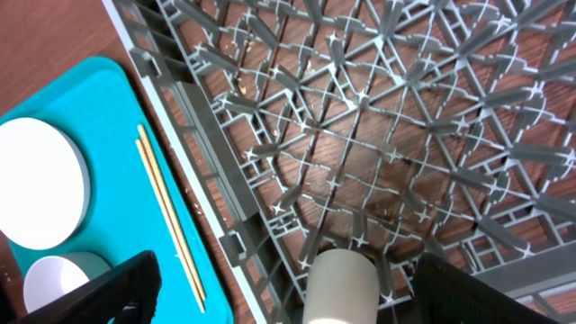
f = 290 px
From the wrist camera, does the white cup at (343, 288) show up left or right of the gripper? Right.
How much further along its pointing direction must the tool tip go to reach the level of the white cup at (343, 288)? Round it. 5 in.
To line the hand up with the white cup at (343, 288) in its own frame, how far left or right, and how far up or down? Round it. 2 in right and 6 in down.
